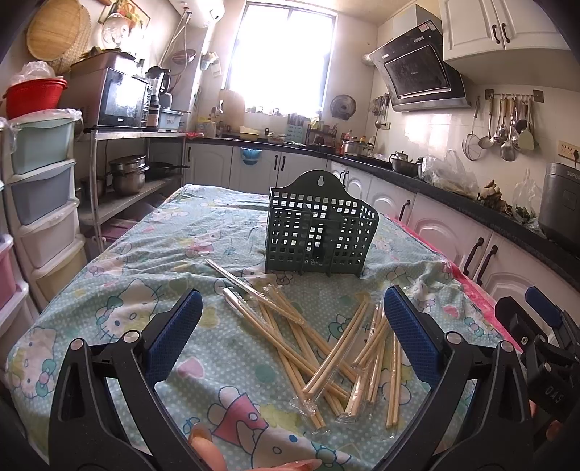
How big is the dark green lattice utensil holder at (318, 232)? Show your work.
Real size ≈ 17.8 cm
Edge pixels: (320, 272), (325, 170)
Size in pixels = √((325 − 320)² + (272 − 170)²) = 102 px
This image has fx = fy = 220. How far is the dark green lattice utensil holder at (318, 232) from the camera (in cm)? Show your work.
Depth = focal length × real size ÷ size in pixels = 220 × 17.8 ÷ 102 = 38.4 cm
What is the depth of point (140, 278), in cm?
25.2
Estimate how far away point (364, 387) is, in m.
0.167
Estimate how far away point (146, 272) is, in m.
0.280
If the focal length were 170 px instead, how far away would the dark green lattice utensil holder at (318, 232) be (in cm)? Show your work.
Depth = focal length × real size ÷ size in pixels = 170 × 17.8 ÷ 102 = 29.7 cm
